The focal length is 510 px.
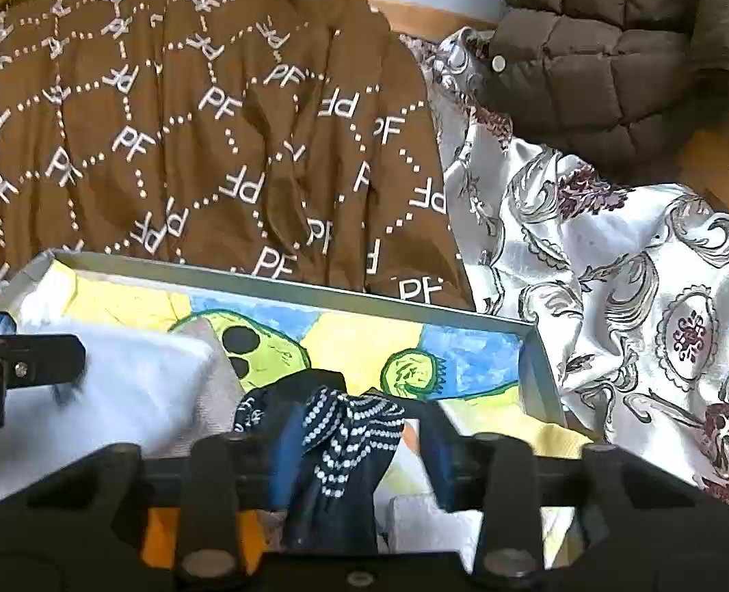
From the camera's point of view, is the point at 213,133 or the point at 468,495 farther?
the point at 213,133

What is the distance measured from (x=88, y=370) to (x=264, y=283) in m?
0.153

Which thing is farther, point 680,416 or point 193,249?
point 193,249

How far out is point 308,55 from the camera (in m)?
0.410

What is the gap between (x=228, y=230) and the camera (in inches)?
15.50

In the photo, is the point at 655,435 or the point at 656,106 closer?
the point at 655,435

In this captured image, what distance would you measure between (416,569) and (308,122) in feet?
1.225

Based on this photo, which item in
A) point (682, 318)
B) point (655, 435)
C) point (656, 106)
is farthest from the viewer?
point (656, 106)

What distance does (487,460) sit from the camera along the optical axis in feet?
0.304

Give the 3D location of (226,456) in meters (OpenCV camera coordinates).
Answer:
(-0.025, 0.029, 0.086)

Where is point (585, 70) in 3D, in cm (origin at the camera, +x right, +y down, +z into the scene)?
(24.0, -24.6, 47.8)

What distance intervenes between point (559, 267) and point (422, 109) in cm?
17.7

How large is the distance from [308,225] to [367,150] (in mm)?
74

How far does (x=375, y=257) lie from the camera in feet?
1.262

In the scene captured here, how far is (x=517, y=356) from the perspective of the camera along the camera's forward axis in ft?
1.051

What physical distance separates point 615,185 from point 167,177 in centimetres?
43.7

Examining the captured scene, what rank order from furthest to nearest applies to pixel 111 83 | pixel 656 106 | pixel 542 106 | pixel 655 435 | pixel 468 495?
pixel 542 106 > pixel 656 106 > pixel 111 83 > pixel 655 435 > pixel 468 495

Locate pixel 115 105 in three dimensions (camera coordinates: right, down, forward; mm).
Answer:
(-209, -161, 372)

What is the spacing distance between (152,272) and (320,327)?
12.3 cm

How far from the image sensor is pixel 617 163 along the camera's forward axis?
508mm

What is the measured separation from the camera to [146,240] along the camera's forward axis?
363 mm

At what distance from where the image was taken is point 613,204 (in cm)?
43.9

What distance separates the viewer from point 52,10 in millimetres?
404
